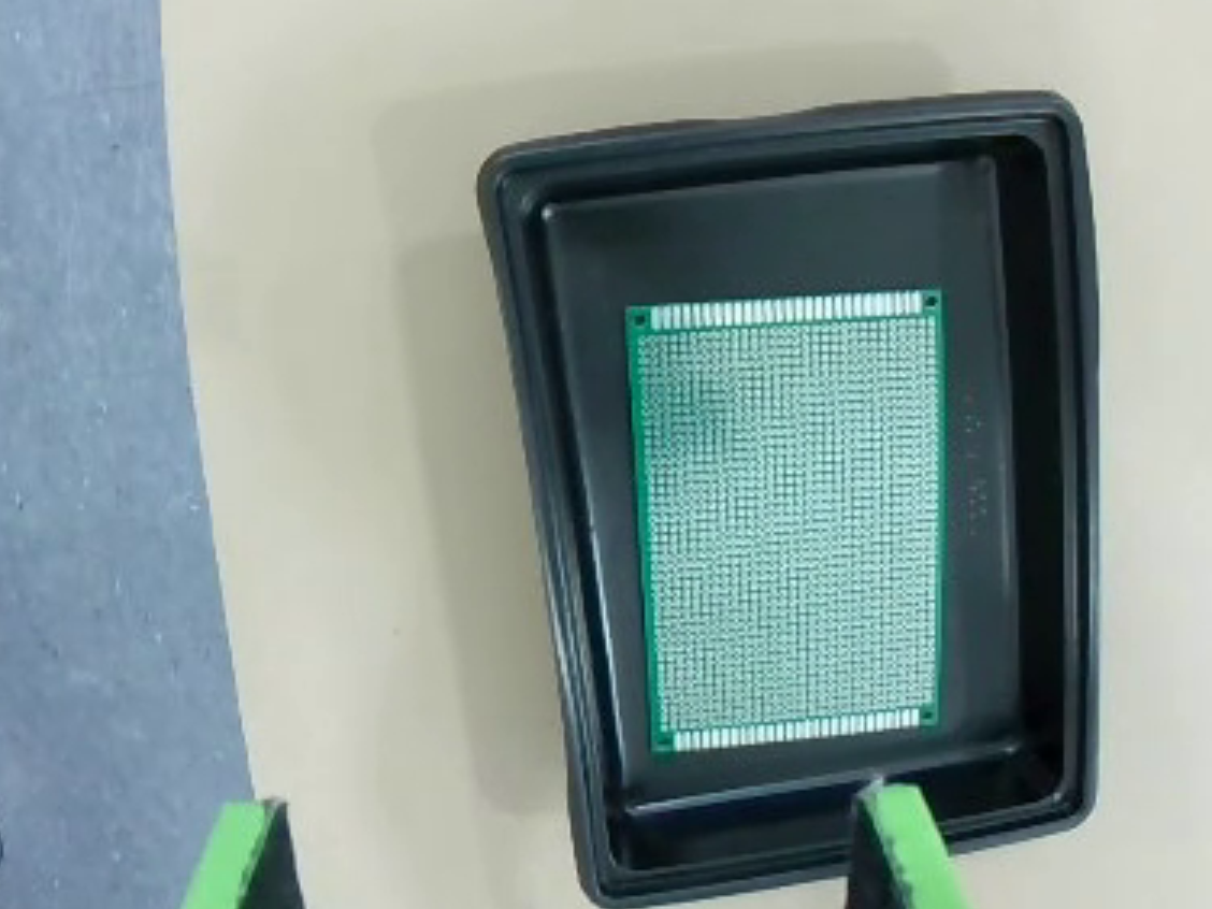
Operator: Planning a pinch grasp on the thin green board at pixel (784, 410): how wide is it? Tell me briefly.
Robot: About 8.0 cm, judging by the image.
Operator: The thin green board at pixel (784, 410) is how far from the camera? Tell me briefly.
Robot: Estimated at 28.4 cm.
